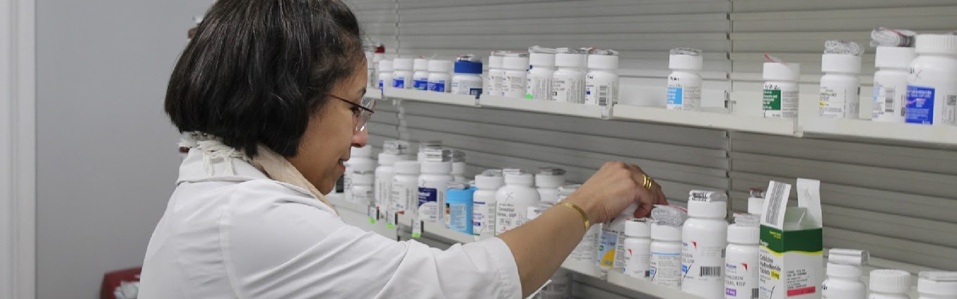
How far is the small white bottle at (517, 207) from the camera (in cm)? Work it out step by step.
Edges: (510, 172), (510, 229)
Physical span ≈ 15.5 cm
Span in pixels = 229 - 172 = 57 px
Focal length ≈ 960 px
Distance = focal length · physical span / span in pixels = 960 · 15.5 / 57 = 261.1 cm
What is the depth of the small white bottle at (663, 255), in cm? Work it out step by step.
Edges: (666, 225), (664, 286)
Physical span ≈ 13.5 cm
Span in pixels = √((666 - 664)² + (286 - 225)²) = 61 px
Distance = focal length · physical span / span in pixels = 960 · 13.5 / 61 = 212.5 cm
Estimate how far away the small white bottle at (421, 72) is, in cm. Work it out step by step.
Edges: (421, 58), (420, 90)
Physical span ≈ 10.2 cm
Span in pixels = √((421 - 420)² + (90 - 58)²) = 32 px
Distance = focal length · physical span / span in pixels = 960 · 10.2 / 32 = 306.0 cm
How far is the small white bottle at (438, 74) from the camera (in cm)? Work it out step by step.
Edges: (439, 59), (440, 92)
Physical span ≈ 10.0 cm
Span in pixels = √((440 - 439)² + (92 - 59)²) = 33 px
Distance = focal length · physical span / span in pixels = 960 · 10.0 / 33 = 290.9 cm
